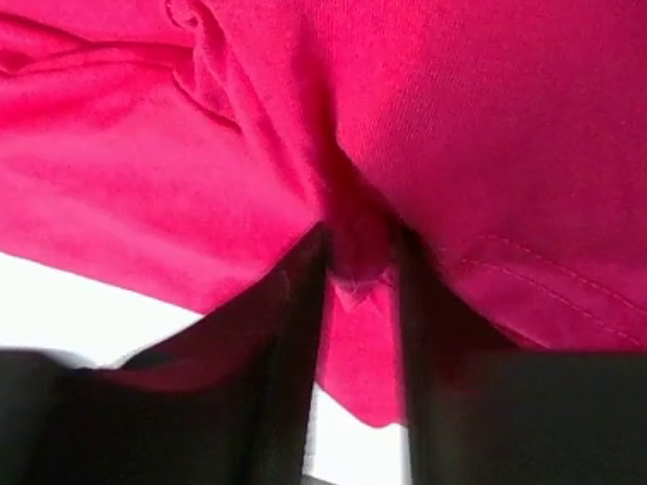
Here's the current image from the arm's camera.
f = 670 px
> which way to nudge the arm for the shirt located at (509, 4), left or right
right
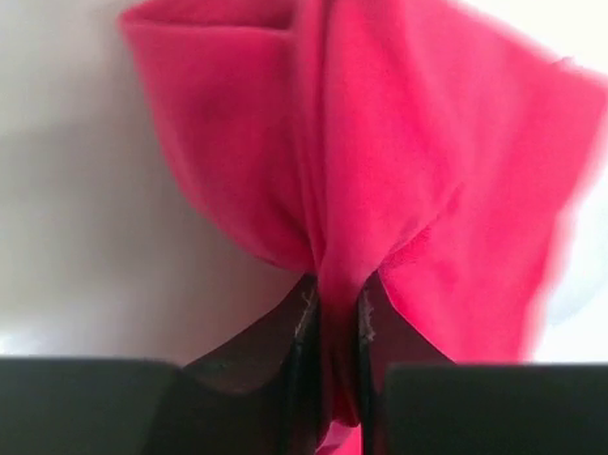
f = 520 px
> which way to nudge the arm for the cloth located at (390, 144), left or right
right
